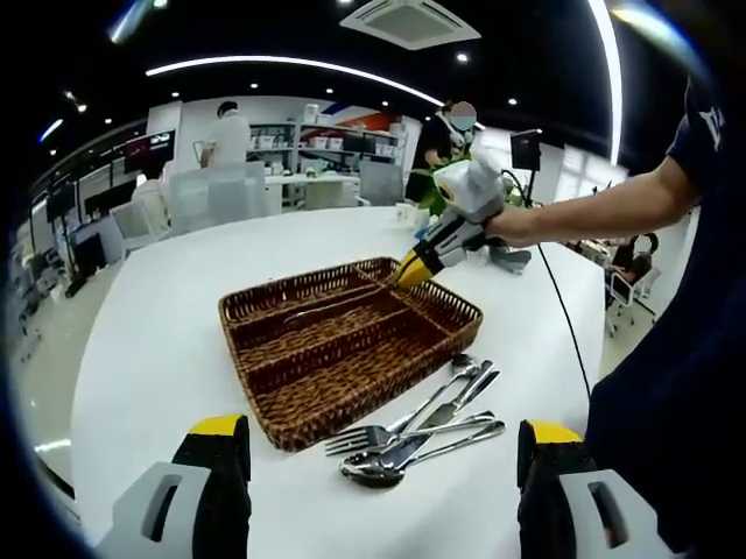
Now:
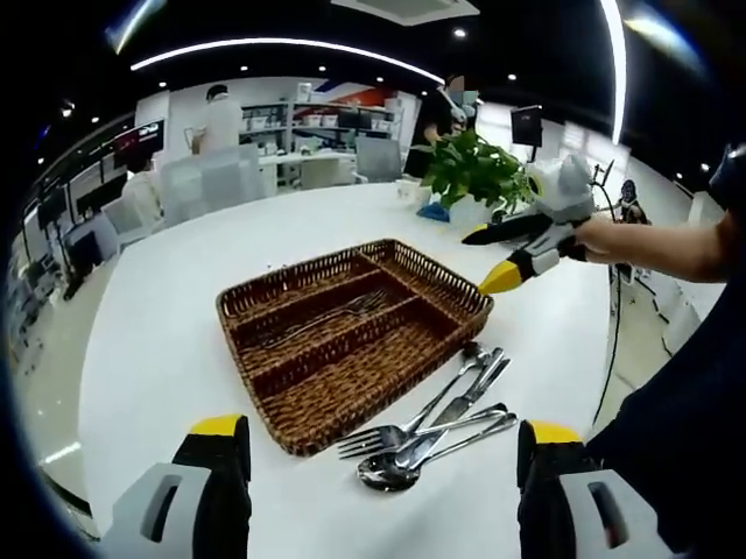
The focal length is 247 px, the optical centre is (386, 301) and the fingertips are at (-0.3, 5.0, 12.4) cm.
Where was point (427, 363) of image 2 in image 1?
[415, 370]
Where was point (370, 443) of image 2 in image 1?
[356, 441]
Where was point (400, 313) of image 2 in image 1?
[392, 325]
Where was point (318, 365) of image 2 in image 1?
[311, 368]
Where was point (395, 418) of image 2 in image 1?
[382, 420]
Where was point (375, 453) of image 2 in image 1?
[360, 451]
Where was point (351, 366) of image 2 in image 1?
[342, 371]
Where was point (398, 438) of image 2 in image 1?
[383, 438]
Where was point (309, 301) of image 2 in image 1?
[306, 309]
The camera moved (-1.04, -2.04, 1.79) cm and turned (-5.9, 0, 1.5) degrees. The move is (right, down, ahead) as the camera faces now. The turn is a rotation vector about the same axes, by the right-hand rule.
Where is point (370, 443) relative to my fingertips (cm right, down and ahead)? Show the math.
Same point in image 1: (356, 441)
Lens distortion: large, but it mostly cancels out here
Corrected for the turn = (356, 441) rotated by (5.9, 0, -1.5) degrees = (361, 410)
Disparity in y = 410 - 443 = -33 px
Pixels from centre = 410 - 301 = 109 px
Depth = (focal length * move down - pixels from centre * move ahead) / disparity = (247 * (-2.04) - 109 * 1.79) / (-33) = (-503.88 - 195.11) / (-33) = -698.99 / (-33) = 21.2 cm
Right of the camera ≈ -1.6 cm
Down from the camera ≈ 13.9 cm
Offset = (right, down, depth) - fingertips = (-1.6, 13.9, 21.2) - (-0.3, 5.0, 12.4) = (-1.3, 8.9, 8.8) cm
Between the fingers? no
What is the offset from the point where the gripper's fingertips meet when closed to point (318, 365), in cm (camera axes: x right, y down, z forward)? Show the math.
Same point in image 1: (311, 368)
Lens distortion: too large to triangulate
Depth ≈ 27.4 cm
Right of the camera ≈ -7.9 cm
Down from the camera ≈ 7.5 cm
Offset = (right, down, depth) - fingertips = (-7.9, 7.5, 27.4) - (-0.3, 5.0, 12.4) = (-7.6, 2.5, 15.0) cm
Between the fingers? no
